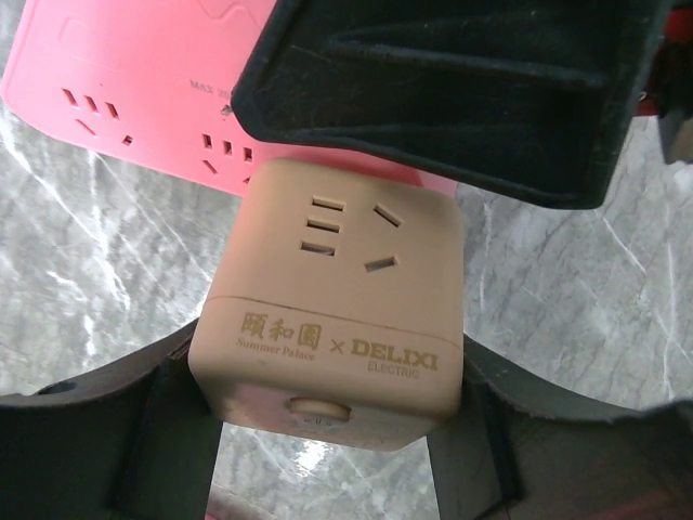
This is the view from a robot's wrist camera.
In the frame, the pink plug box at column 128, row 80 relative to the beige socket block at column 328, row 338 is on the left.
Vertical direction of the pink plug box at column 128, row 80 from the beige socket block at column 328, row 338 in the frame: up
